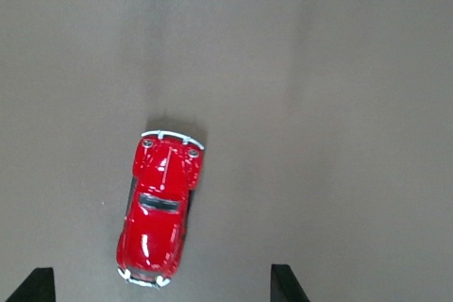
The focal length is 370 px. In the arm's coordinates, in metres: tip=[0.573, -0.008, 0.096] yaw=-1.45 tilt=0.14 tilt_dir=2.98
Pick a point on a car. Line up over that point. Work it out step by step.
Car: at (159, 209)
Where the gripper would land: (176, 205)
Offset right in the image ≈ -0.010 m
Offset up in the image ≈ -0.002 m
Image right, in the arm's axes = (cos(yaw), sin(yaw)) = (cos(-1.45), sin(-1.45)) = (0.121, -0.993)
Image up, in the arm's axes = (-sin(yaw), cos(yaw)) = (0.993, 0.121)
Move = offset right · image right + offset up · image up = -0.010 · (0.121, -0.993) + (-0.002) · (0.993, 0.121) = (-0.003, 0.010) m
New position = tip + move = (0.573, -0.008) + (-0.003, 0.010) = (0.570, 0.002) m
Length of the move = √((-0.003)² + 0.010²) = 0.010 m
Already lined up (within 0.02 m)? 0.010 < 0.02, so yes
